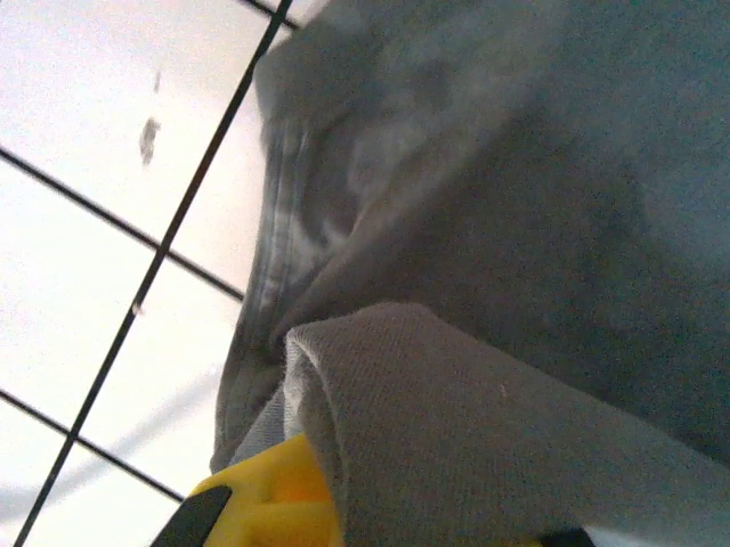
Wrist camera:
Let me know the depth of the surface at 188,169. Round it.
It's roughly 18cm from the lens.
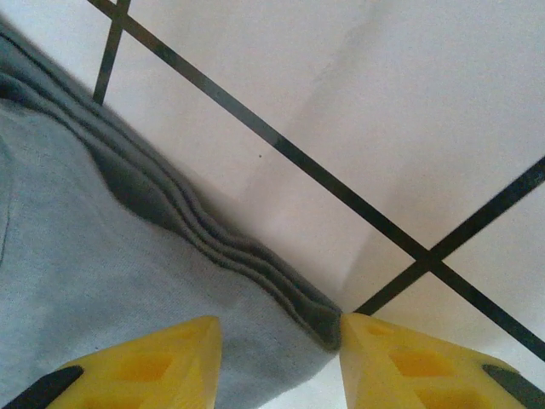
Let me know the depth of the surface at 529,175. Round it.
It's roughly 7cm from the lens.
